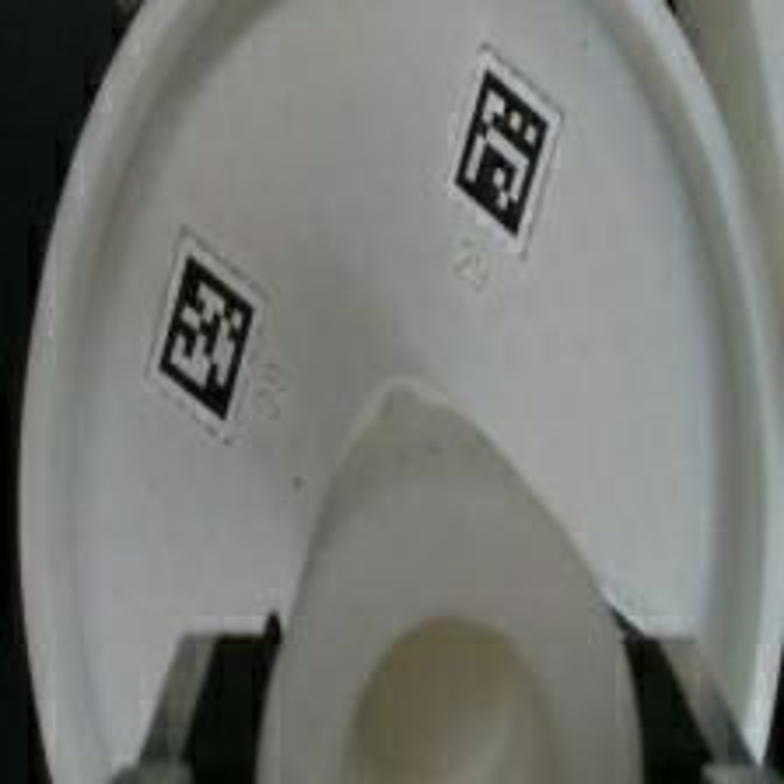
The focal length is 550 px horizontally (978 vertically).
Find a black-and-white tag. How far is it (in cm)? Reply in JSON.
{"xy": [509, 131], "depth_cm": 15.9}
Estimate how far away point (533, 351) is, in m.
0.160
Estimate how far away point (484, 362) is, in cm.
16.0
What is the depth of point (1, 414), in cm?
16.0
